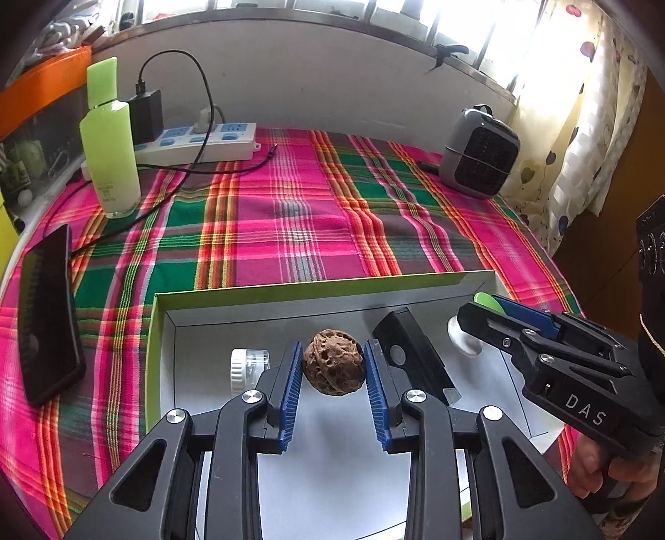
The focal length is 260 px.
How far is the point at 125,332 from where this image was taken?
12.4 centimetres

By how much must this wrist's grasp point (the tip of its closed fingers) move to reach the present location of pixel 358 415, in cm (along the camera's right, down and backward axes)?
(1.5, 4.0, 0.0)

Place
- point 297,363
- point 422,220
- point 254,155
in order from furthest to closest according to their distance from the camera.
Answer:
point 254,155, point 422,220, point 297,363

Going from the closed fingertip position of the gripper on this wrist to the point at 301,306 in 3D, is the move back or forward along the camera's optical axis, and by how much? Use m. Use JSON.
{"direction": "forward", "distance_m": 0.020}

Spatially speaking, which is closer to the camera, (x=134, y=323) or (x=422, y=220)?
(x=134, y=323)

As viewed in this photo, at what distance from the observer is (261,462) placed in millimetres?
104

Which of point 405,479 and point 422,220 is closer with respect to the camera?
point 405,479

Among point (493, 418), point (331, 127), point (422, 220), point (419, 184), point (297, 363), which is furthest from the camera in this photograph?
point (331, 127)

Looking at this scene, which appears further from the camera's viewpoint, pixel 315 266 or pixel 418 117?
pixel 418 117

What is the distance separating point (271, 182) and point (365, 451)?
0.808 feet

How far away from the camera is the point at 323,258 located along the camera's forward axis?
19.8 cm

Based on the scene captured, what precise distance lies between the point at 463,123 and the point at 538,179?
442mm

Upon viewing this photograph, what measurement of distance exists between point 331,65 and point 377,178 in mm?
267

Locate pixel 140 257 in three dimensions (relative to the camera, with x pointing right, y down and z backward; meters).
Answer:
(-0.151, -0.019, -0.160)

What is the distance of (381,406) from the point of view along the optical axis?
0.250 feet

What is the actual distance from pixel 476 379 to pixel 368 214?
6.91 inches

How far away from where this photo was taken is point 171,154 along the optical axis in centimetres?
22.8

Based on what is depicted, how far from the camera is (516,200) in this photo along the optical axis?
543mm

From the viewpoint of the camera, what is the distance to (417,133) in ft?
1.572

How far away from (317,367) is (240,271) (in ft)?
0.324

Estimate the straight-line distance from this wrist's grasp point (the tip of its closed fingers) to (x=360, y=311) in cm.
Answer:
4.8

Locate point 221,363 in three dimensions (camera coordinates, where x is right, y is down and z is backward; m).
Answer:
(-0.064, 0.046, -0.132)

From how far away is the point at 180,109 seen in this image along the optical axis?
325mm

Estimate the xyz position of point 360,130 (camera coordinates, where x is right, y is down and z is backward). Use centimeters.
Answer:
(5.8, -31.3, -45.7)

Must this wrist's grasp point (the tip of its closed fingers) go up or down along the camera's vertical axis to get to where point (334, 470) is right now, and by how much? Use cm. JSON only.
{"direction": "down", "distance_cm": 6.4}

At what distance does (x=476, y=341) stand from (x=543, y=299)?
192mm

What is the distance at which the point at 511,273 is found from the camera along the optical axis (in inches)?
9.74
